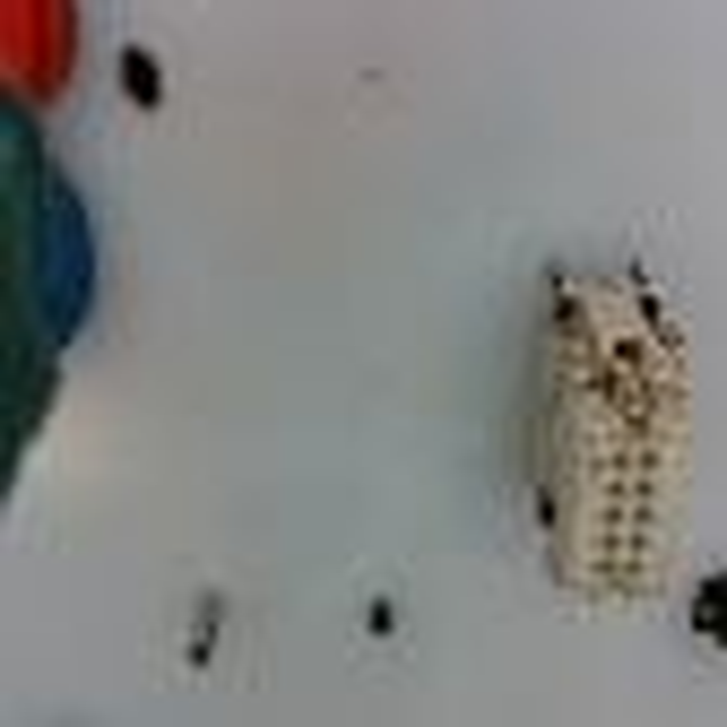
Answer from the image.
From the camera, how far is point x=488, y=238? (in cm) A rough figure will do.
24 cm
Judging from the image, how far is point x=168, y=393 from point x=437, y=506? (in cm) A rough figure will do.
13 cm
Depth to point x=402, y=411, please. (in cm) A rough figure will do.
27 cm
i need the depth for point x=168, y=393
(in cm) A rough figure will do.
28 cm
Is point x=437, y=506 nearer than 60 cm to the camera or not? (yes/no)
yes
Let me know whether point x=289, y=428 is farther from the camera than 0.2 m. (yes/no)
yes
